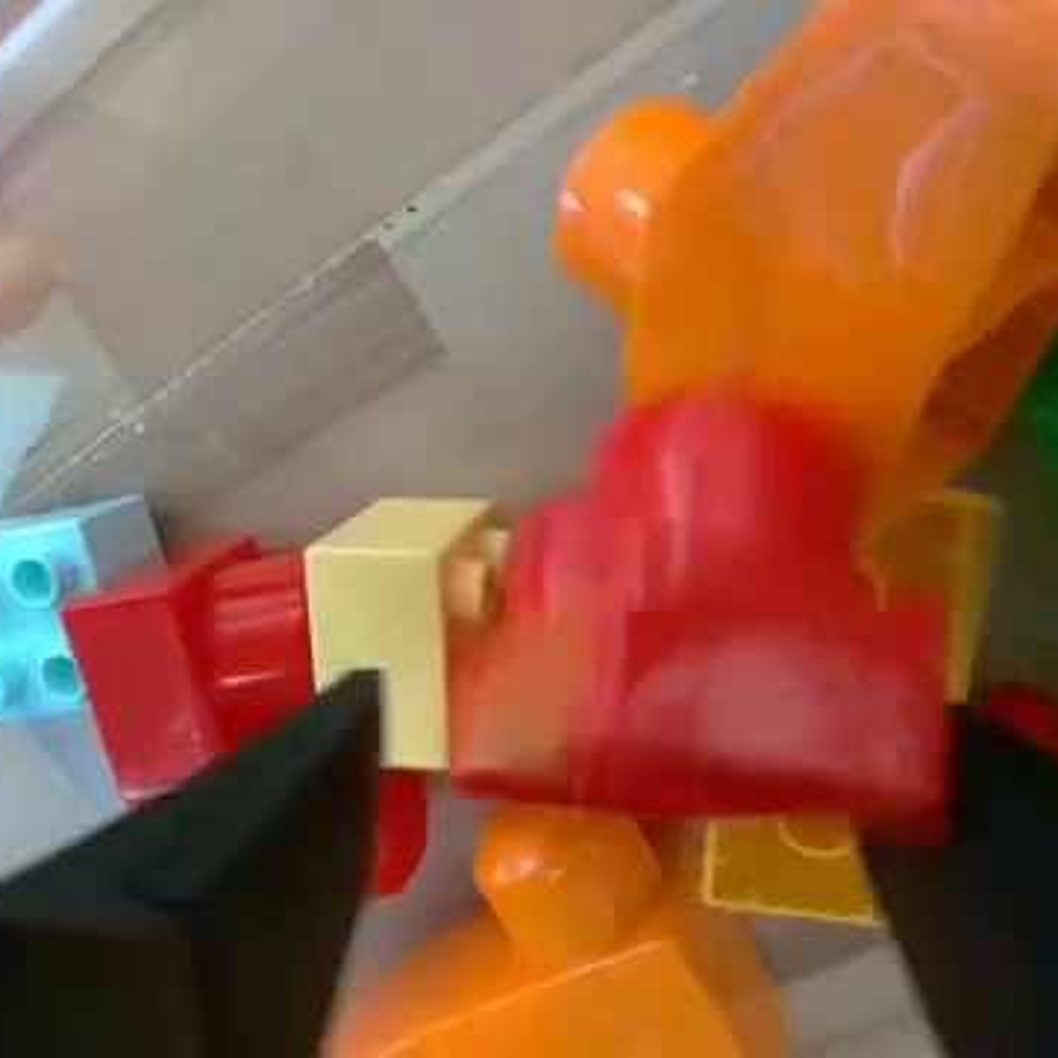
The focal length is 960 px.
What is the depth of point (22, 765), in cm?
19.4
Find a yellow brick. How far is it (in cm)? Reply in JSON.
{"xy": [407, 562], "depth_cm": 12.9}
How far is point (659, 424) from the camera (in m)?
0.082
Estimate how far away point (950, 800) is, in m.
0.079
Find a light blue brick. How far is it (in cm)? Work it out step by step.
Pixel: (7, 571)
Edge pixels: (31, 519), (69, 709)
Span in the image = √((69 − 31)² + (709 − 519)²) = 194 px
True span ≈ 3.2 cm
Depth = focal length × true span / span in the image = 960 × 3.2 / 194 = 15.8 cm
